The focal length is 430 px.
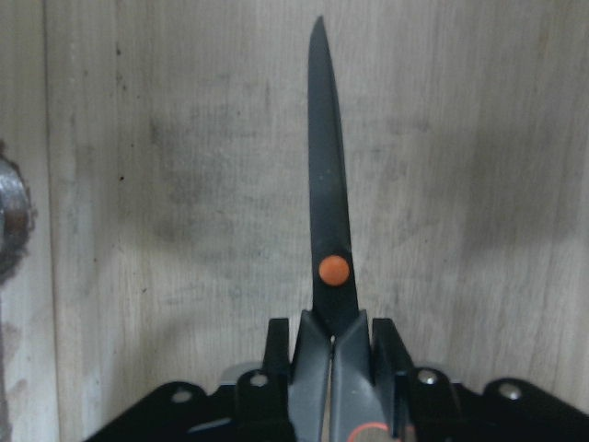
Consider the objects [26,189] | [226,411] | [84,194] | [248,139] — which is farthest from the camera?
[248,139]

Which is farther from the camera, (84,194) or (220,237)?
(220,237)

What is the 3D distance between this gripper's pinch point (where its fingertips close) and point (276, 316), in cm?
3.6

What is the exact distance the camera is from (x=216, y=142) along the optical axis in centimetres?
17.7

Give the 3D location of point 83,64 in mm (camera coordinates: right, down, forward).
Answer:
(-77, -55, 152)

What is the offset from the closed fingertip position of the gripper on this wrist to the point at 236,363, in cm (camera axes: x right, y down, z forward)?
(-3.9, 0.4, 2.6)

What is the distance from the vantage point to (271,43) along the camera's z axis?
174 mm

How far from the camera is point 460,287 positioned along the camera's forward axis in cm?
18.6

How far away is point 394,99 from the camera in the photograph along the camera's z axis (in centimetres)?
17.5

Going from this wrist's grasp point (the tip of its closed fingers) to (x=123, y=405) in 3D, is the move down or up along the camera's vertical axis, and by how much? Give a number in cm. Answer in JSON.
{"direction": "down", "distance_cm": 2.3}

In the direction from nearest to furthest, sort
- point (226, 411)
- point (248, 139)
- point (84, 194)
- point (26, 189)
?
point (226, 411)
point (26, 189)
point (84, 194)
point (248, 139)

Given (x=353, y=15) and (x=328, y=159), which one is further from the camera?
(x=353, y=15)

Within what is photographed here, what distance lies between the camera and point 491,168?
0.180 metres

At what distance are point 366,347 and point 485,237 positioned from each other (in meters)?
0.081

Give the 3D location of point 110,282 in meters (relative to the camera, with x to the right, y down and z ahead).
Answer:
(-0.077, 0.025, 0.174)

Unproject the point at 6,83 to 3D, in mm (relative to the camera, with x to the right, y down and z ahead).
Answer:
(-85, -40, 123)

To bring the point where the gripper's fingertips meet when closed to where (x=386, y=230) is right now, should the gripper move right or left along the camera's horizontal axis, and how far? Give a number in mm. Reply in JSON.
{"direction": "right", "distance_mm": 25}

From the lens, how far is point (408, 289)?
18.4 cm

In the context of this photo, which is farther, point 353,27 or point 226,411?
point 353,27

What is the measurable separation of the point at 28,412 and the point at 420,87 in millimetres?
184

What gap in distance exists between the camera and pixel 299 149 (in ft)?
0.582

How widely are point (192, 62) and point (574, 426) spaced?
17.3cm

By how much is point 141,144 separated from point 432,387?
142mm

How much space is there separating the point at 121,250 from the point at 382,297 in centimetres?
11.3

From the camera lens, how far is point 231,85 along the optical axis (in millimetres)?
176

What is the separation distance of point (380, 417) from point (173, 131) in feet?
0.441

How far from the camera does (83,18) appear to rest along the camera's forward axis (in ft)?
0.493
